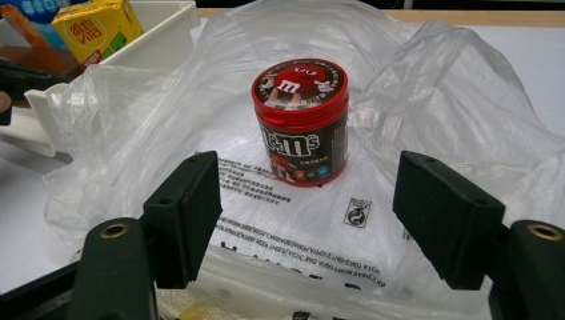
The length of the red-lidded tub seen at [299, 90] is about 9.2 cm.
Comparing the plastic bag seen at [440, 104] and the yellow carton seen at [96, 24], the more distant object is the yellow carton.
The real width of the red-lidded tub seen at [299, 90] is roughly 5.6 cm.
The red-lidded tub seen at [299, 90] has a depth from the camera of 18.1 cm.
